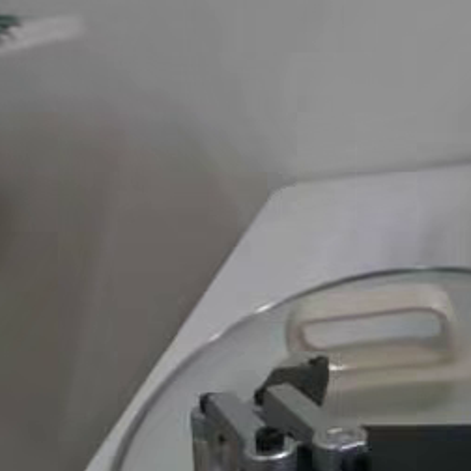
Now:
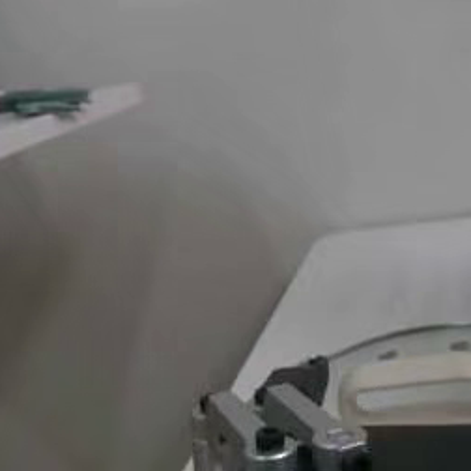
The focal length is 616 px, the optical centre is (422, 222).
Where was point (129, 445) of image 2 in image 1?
[79, 408]
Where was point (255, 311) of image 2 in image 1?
[209, 266]
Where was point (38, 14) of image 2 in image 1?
out of view
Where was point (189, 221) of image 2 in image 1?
[139, 170]
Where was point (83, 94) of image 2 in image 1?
[10, 18]
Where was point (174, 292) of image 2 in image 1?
[124, 246]
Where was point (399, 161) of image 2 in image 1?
[359, 109]
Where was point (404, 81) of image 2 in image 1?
[366, 23]
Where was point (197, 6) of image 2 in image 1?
out of view
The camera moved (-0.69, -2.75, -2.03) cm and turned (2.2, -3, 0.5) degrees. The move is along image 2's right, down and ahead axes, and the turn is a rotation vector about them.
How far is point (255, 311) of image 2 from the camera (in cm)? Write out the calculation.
In image 1: (209, 266)
Lens distortion: small
With the camera's turn undone = (209, 266) rotated by (-2.2, 3, -0.5) degrees = (244, 291)
Parallax in y = 291 - 311 = -20 px
Pixels from centre = 291 - 222 = 69 px
Depth = (focal length * move down - pixels from centre * move ahead) / parallax = (616 * (-2.75) - 69 * (-2.03)) / (-20) = (-1694 - (-140.07)) / (-20) = -1553.93 / (-20) = 77.7 cm
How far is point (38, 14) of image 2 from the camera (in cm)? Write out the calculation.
In image 1: out of view, so can't triangulate
Depth ≈ 64.6 cm
